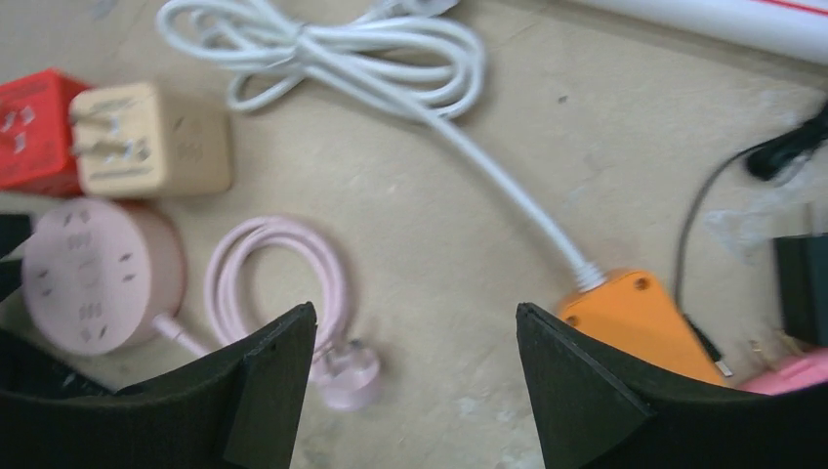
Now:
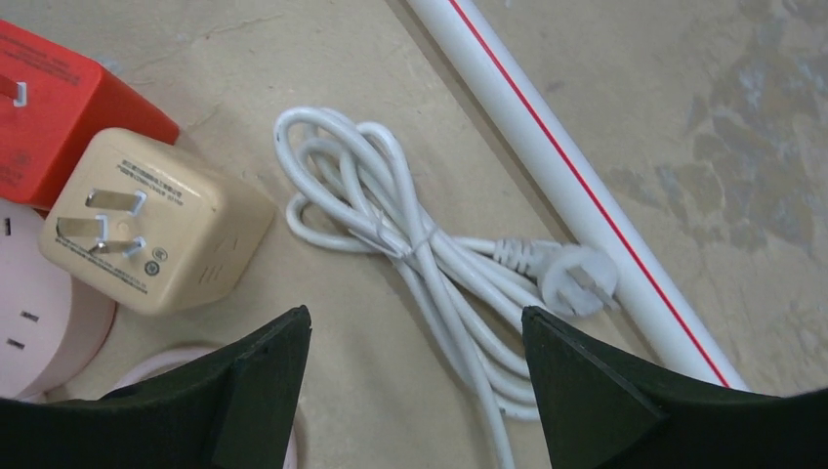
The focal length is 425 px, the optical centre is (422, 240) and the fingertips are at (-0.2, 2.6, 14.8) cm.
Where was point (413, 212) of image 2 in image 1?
[281, 22]
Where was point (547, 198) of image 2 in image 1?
out of view
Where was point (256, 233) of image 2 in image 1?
[213, 121]
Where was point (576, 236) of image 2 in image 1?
out of view
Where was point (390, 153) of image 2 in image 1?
out of view
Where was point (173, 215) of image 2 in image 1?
[134, 115]
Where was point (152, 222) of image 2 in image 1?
[128, 127]
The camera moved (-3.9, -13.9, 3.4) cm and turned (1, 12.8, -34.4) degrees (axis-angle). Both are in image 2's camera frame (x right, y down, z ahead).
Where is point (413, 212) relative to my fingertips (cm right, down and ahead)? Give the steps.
Match in image 1: (281, 22)
Lens distortion: small
With the camera's turn undone = (281, 22) rotated by (-1, -12.8, 34.4) degrees = (336, -55)
Disparity in y = -55 - 212 = -267 px
Pixels from centre = -55 - 240 = -295 px
Depth = (focal length * move down - pixels from centre * move ahead) / disparity = (425 * (-13.9) - (-295) * 3.4) / (-267) = (-5907.5 - (-1003)) / (-267) = -4904.5 / (-267) = 18.4 cm
Right of the camera = (x - centre x) * depth / focal length = (413 - 422) * 18.4 / 425 = -0.4 cm
Down from the camera = (y - centre y) * depth / focal length = (212 - 240) * 18.4 / 425 = -1.2 cm
Offset = (right, down, depth) - fingertips = (-0.4, -1.2, 18.4) - (-0.2, 2.6, 14.8) = (-0.2, -3.8, 3.6) cm
Between the fingers? no
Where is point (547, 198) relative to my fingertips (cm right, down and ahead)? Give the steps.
Match in image 1: out of view, so can't triangulate
Depth: about 20.9 cm
Right of the camera = (x - centre x) * depth / focal length = (547 - 422) * 20.9 / 425 = 6.1 cm
Down from the camera = (y - centre y) * depth / focal length = (198 - 240) * 20.9 / 425 = -2.1 cm
Offset = (right, down, depth) - fingertips = (6.1, -2.1, 20.9) - (-0.2, 2.6, 14.8) = (6.3, -4.7, 6.1) cm
Between the fingers? no
